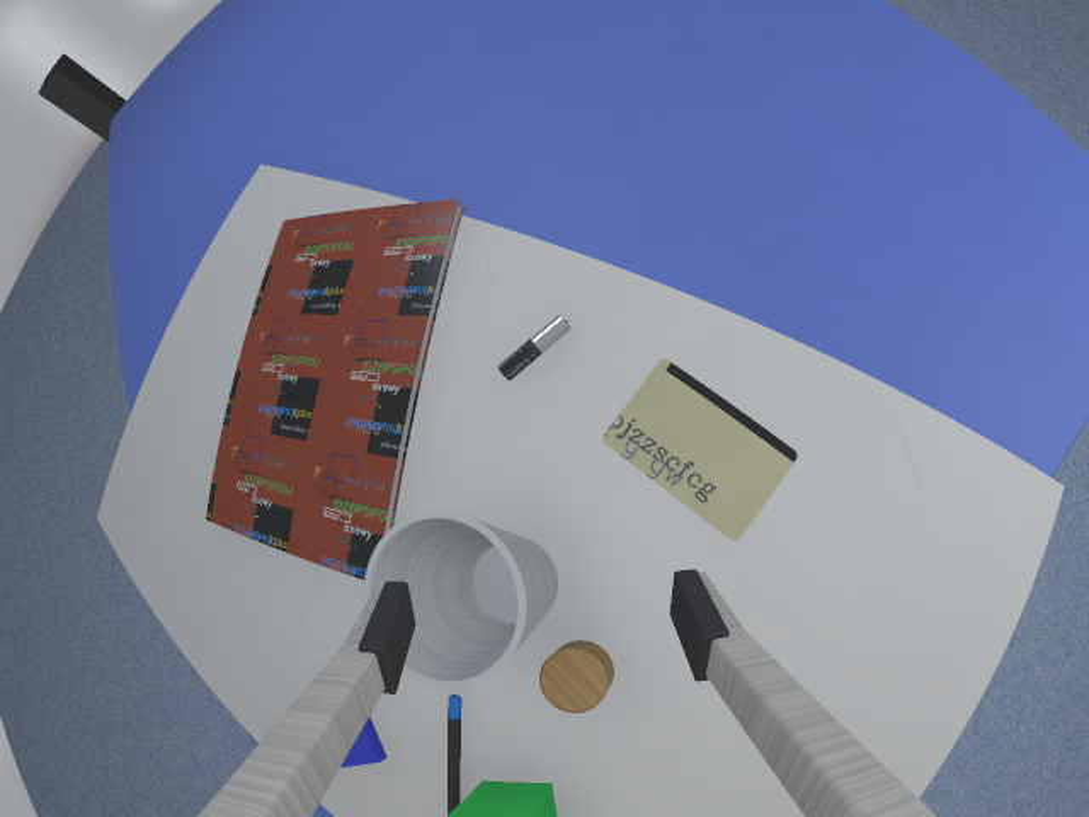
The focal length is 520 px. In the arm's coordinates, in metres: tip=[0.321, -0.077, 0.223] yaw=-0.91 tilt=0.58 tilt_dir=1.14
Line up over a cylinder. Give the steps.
Cylinder: pixel (577, 676)
Going straight down, the gripper lands at: (616, 566)
Error right in the image: about -0.016 m
Error up in the image: about -0.051 m
Image right, in the arm's axes = (cos(yaw), sin(yaw)) = (cos(-0.91), sin(-0.91)) = (0.614, -0.790)
Image up, in the arm's axes = (-sin(yaw), cos(yaw)) = (0.790, 0.614)
Move = error right * image right + error up * image up = -0.016 * (0.614, -0.790) + (-0.051) * (0.790, 0.614) = (-0.050, -0.019) m
New position = tip + move = (0.321, -0.077) + (-0.050, -0.019) = (0.271, -0.096) m
Distance to move = sqrt((-0.050)^2 + (-0.019)^2) = 0.053 m
Lined up to begin with (within 0.02 m)? 0.053 >= 0.02, so no
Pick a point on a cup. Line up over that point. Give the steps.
Cup: pixel (463, 593)
Going straight down, the gripper lands at: (616, 566)
Error right in the image: about -0.076 m
Error up in the image: about -0.012 m
Image right, in the arm's axes = (cos(yaw), sin(yaw)) = (cos(-0.91), sin(-0.91)) = (0.614, -0.790)
Image up, in the arm's axes = (-sin(yaw), cos(yaw)) = (0.790, 0.614)
Move = error right * image right + error up * image up = -0.076 * (0.614, -0.790) + (-0.012) * (0.790, 0.614) = (-0.056, 0.053) m
New position = tip + move = (0.321, -0.077) + (-0.056, 0.053) = (0.265, -0.024) m
Distance to move = sqrt((-0.056)^2 + 0.053^2) = 0.077 m
Lined up to begin with (within 0.02 m)? 0.077 >= 0.02, so no
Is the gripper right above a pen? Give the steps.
Pen: pixel (453, 751)
Going straight down, the gripper lands at: (616, 566)
Error right in the image: about -0.091 m
Error up in the image: about -0.105 m
Image right, in the arm's axes = (cos(yaw), sin(yaw)) = (cos(-0.91), sin(-0.91)) = (0.614, -0.790)
Image up, in the arm's axes = (-sin(yaw), cos(yaw)) = (0.790, 0.614)
Move = error right * image right + error up * image up = -0.091 * (0.614, -0.790) + (-0.105) * (0.790, 0.614) = (-0.139, 0.007) m
New position = tip + move = (0.321, -0.077) + (-0.139, 0.007) = (0.182, -0.070) m
Distance to move = sqrt((-0.139)^2 + 0.007^2) = 0.139 m
Lined up (within 0.02 m)? 0.139 >= 0.02, so no
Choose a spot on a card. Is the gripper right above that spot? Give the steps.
Card: pixel (700, 448)
Going straight down, the gripper lands at: (616, 566)
Error right in the image: about 0.045 m
Error up in the image: about 0.055 m
Image right, in the arm's axes = (cos(yaw), sin(yaw)) = (cos(-0.91), sin(-0.91)) = (0.614, -0.790)
Image up, in the arm's axes = (-sin(yaw), cos(yaw)) = (0.790, 0.614)
Move = error right * image right + error up * image up = 0.045 * (0.614, -0.790) + 0.055 * (0.790, 0.614) = (0.071, -0.002) m
New position = tip + move = (0.321, -0.077) + (0.071, -0.002) = (0.392, -0.079) m
Distance to move = sqrt(0.071^2 + (-0.002)^2) = 0.071 m
Lined up (within 0.02 m)? 0.071 >= 0.02, so no
